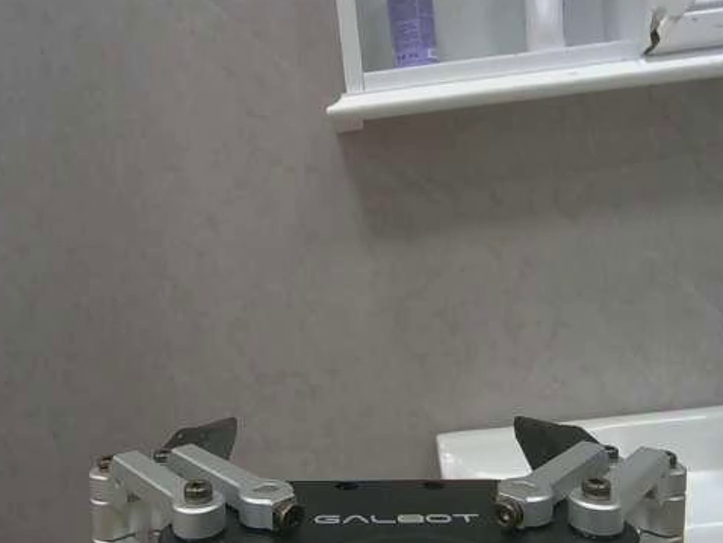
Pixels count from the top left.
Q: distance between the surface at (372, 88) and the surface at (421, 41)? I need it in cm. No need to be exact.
7 centimeters

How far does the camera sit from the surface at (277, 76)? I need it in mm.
666 millimeters

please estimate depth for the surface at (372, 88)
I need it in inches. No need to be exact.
22 inches

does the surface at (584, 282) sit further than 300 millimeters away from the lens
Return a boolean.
True

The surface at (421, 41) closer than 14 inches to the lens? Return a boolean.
False

